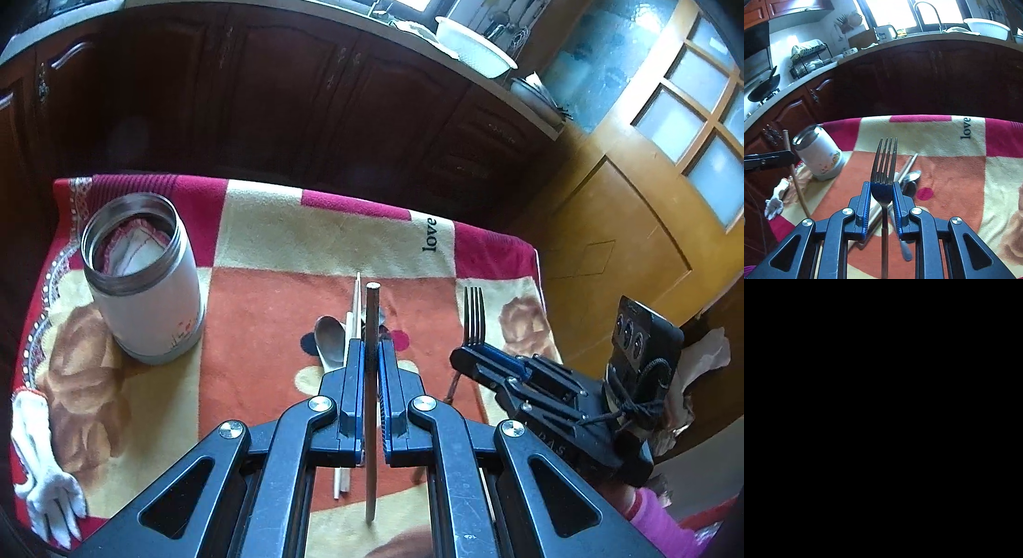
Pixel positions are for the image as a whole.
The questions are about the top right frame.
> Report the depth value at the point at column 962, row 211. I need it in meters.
0.172 m
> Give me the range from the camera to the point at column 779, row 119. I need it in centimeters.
64.9 cm
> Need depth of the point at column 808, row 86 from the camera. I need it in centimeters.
81.0 cm
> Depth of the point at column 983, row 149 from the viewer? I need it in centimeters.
22.4 cm
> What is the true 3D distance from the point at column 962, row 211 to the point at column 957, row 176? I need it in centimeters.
7.4 cm
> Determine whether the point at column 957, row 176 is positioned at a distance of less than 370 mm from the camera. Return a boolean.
true
